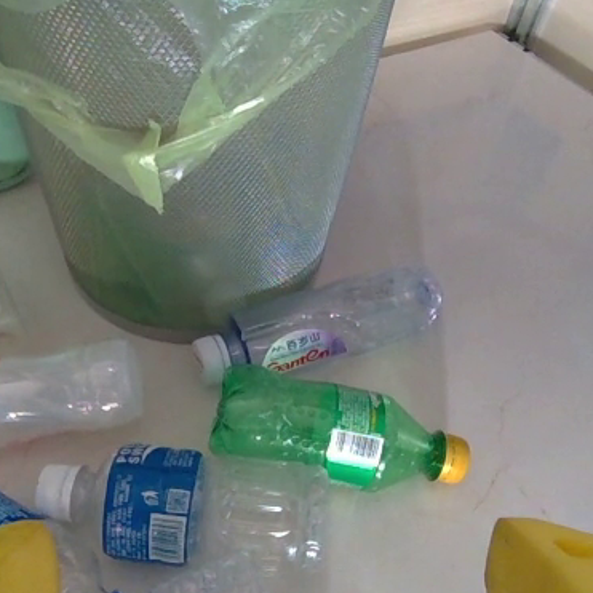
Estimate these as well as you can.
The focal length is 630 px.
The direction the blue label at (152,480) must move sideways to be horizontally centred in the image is right.
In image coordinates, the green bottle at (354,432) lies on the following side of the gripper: right.
